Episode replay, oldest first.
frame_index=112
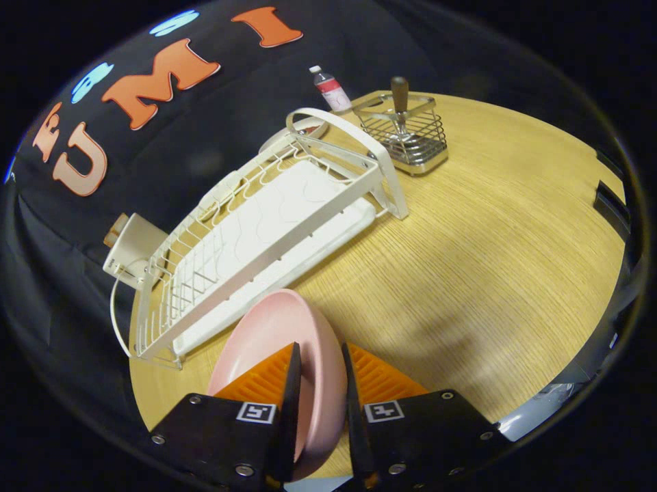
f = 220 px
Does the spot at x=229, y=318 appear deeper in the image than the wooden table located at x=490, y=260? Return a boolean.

true

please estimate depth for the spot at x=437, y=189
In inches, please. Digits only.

9.1

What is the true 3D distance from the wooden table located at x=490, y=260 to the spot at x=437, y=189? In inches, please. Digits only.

4.6

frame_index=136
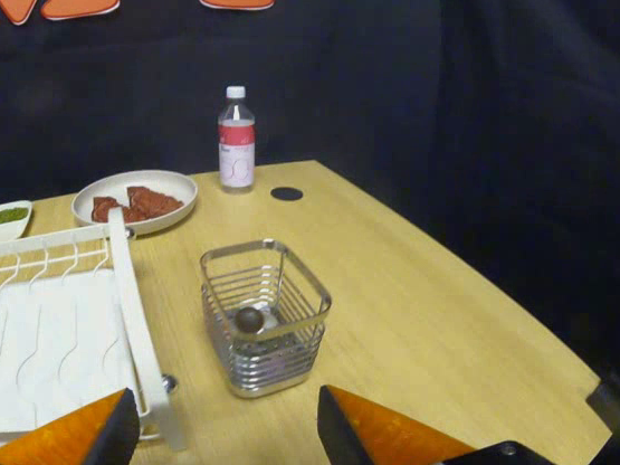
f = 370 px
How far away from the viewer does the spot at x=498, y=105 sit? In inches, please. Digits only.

27.7

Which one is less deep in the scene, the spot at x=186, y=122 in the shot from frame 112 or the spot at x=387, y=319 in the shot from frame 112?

spot at x=387, y=319 in the shot from frame 112

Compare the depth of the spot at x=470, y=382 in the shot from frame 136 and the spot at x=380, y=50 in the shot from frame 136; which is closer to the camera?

spot at x=470, y=382 in the shot from frame 136

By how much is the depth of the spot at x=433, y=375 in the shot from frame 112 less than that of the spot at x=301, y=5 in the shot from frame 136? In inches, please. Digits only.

19.0

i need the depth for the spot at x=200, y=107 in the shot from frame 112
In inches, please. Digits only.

18.0

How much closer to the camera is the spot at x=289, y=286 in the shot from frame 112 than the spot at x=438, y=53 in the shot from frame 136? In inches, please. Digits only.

19.6

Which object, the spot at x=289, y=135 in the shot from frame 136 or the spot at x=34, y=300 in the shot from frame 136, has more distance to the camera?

spot at x=289, y=135 in the shot from frame 136

